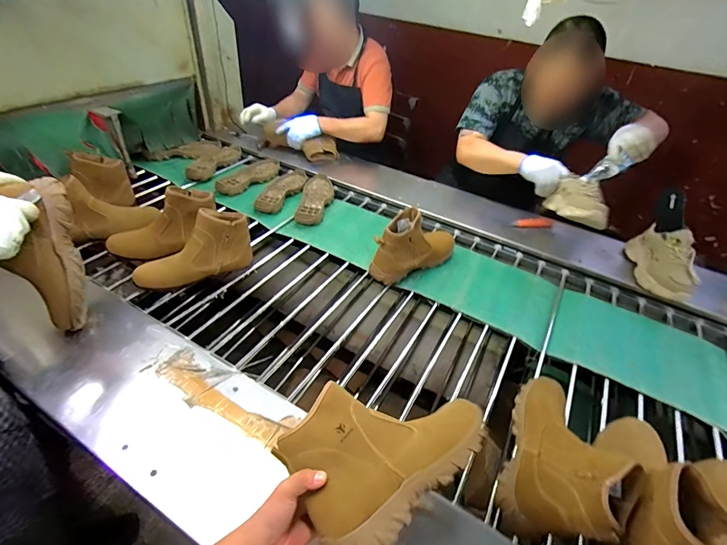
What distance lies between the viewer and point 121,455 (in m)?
0.599

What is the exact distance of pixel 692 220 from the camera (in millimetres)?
2136

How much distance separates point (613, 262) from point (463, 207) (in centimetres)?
52.7

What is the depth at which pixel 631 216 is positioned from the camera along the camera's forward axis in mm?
2281

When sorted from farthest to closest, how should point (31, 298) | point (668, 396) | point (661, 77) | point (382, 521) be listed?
point (661, 77)
point (31, 298)
point (668, 396)
point (382, 521)

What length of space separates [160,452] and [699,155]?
8.805 ft

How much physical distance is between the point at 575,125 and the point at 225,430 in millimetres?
1441

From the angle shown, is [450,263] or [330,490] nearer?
[330,490]

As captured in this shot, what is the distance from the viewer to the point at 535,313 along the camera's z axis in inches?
39.19

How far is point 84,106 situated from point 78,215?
327 millimetres

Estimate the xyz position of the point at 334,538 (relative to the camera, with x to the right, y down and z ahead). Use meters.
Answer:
(-0.033, 0.305, 0.426)

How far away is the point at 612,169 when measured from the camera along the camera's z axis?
3.596 feet

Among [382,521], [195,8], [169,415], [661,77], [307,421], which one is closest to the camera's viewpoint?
[382,521]

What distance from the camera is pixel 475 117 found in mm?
1327

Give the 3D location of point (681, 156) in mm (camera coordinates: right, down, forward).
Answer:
(1730, -630, 2021)

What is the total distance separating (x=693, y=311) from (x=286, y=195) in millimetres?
1295

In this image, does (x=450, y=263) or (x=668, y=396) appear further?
(x=450, y=263)

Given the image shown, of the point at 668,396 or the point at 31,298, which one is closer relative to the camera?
the point at 668,396

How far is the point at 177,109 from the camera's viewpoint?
142.1cm

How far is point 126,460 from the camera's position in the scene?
595 millimetres

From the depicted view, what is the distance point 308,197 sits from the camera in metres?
1.304

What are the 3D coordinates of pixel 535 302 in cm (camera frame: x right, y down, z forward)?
(47.9, 8.3, 103.5)

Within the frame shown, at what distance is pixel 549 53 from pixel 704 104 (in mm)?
1334
